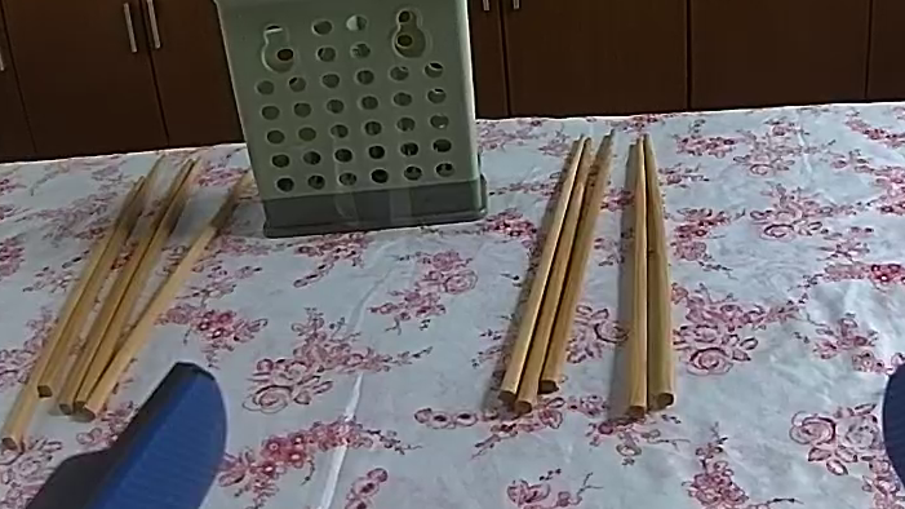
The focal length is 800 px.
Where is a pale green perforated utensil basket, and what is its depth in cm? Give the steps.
Position in the image: (350, 62)
Edges: (236, 101), (472, 81)
Size in pixels = sqrt((472 - 236)^2 + (101 - 81)^2) = 237 px
Physical size: about 12.8 cm
Depth = focal length * physical size / size in pixels = 800 * 12.8 / 237 = 43.2 cm
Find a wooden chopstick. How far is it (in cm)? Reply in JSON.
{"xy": [572, 167], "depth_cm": 49.1}
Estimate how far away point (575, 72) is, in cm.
163.3
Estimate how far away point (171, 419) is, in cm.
9.4
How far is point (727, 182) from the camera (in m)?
0.472
